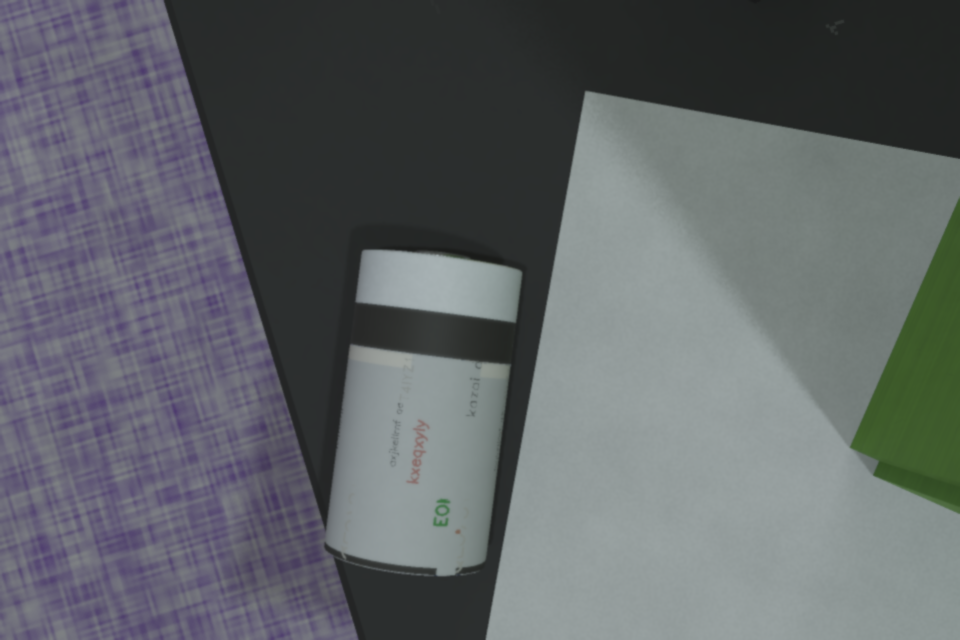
Input: which of the spot at <645, 116> and the battery at <422, 412> does the camera see from farther away
Output: the spot at <645, 116>
Input: how far away is the spot at <504, 311> from the camera in this shot
Report lengths in millimeters.
Output: approx. 216 millimeters
Input: Does the spot at <37, 205> appear deeper in the image than the spot at <491, 354>? True or false?
Output: true
Input: How far from the camera would you say the spot at <498, 366> is? Report lengths in millimeters.
Output: approx. 217 millimeters
Input: Could you check if the spot at <137, 299> is closer to the camera than 700 millimeters? True or false?
Output: false
